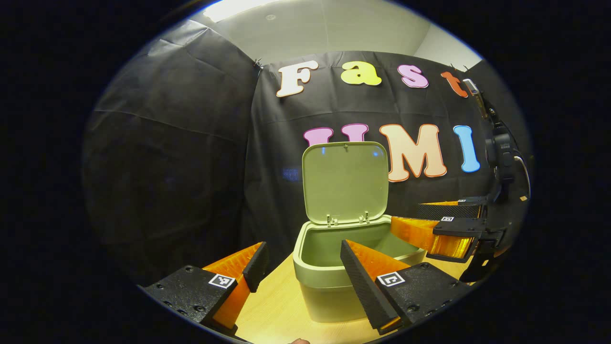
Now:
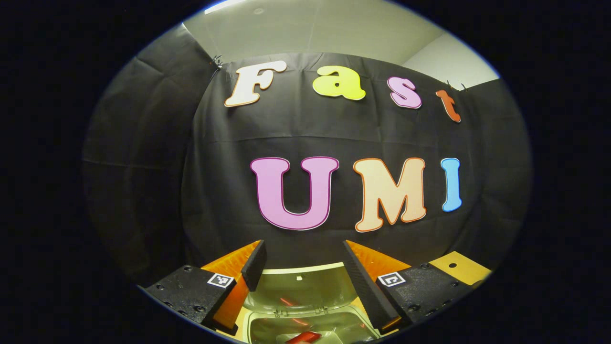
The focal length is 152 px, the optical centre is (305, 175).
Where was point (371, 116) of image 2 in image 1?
[389, 95]
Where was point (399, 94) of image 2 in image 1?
[408, 78]
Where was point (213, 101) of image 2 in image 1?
[265, 93]
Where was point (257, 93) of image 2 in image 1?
[300, 86]
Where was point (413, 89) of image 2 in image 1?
[420, 72]
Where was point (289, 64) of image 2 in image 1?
[319, 63]
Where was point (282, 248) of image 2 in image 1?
hidden
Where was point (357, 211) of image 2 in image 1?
[386, 165]
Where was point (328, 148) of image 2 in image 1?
[359, 119]
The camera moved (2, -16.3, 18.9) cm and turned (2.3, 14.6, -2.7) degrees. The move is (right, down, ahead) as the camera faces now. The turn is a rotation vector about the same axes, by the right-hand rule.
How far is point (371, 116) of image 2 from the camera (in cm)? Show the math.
Match in image 1: (389, 95)
Lens distortion: too large to triangulate
Estimated depth ≈ 54.5 cm
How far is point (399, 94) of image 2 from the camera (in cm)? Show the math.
Match in image 1: (408, 78)
Lens distortion: too large to triangulate
Estimated depth ≈ 54.2 cm
